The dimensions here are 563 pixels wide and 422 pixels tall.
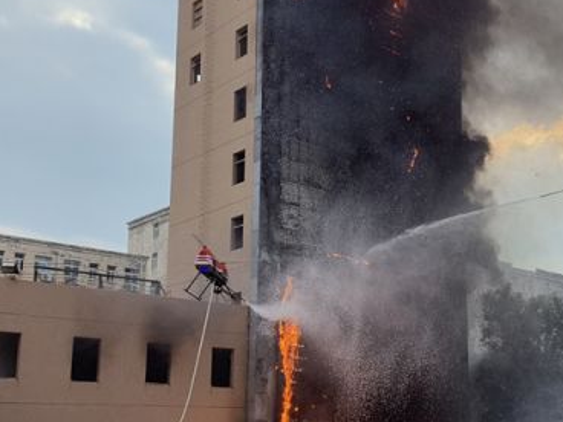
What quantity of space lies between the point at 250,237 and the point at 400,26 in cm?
1392

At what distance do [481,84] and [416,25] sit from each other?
4.59m

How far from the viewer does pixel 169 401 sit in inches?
1201

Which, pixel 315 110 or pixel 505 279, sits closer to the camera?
pixel 315 110

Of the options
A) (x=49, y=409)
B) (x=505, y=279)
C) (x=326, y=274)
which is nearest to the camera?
(x=49, y=409)

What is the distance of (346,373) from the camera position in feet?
113

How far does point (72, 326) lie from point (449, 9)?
2477 cm

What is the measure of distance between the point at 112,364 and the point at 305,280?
865 centimetres

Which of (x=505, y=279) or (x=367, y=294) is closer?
(x=367, y=294)

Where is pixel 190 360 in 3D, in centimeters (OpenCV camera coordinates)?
(-346, 577, 3139)

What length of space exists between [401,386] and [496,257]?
855 centimetres

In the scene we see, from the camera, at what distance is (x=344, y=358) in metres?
34.4

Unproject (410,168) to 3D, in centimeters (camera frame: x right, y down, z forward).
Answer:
(626, -205, 3845)

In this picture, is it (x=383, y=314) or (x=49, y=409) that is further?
(x=383, y=314)

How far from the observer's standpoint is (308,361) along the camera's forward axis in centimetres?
3328

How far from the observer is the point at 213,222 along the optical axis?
36161mm

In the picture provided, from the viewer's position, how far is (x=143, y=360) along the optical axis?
30.3 metres

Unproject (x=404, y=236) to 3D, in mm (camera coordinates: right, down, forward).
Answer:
(5812, 1183, 37391)

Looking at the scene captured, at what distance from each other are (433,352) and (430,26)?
16487mm

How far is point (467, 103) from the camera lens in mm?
41293

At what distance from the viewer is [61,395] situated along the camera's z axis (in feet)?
92.4

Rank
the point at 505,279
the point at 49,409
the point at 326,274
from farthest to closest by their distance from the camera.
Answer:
1. the point at 505,279
2. the point at 326,274
3. the point at 49,409

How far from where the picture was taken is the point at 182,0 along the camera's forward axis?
42453 millimetres
